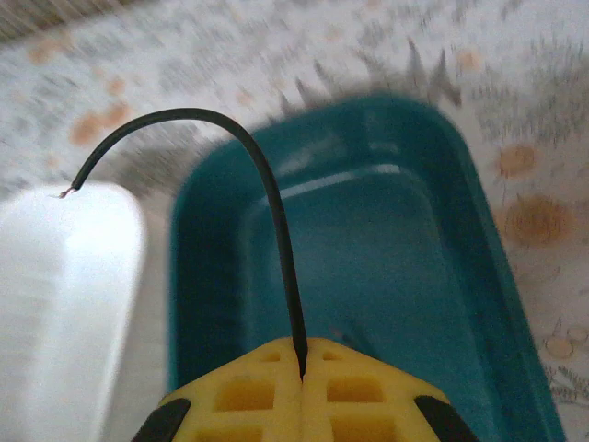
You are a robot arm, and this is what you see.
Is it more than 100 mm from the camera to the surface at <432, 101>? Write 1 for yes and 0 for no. 1
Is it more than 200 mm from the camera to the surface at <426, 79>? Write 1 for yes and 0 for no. 1
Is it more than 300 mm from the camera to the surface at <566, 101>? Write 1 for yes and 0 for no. 0
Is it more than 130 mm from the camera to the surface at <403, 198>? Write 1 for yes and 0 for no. 1
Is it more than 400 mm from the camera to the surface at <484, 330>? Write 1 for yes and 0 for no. 0
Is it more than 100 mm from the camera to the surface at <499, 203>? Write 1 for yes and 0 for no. 1
